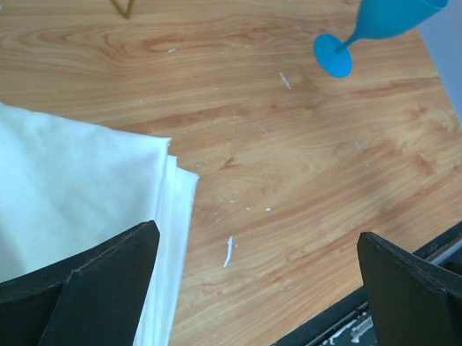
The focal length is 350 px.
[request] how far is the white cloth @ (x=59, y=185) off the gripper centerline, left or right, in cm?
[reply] The sideways correction needed to align the end effector with the white cloth @ (x=59, y=185) is 18 cm left.
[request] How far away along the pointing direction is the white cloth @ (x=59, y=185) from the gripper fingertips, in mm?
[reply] The approach-axis offset between the TCP and the white cloth @ (x=59, y=185) is 113 mm.
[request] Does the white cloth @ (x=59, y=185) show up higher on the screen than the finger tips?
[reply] Yes.
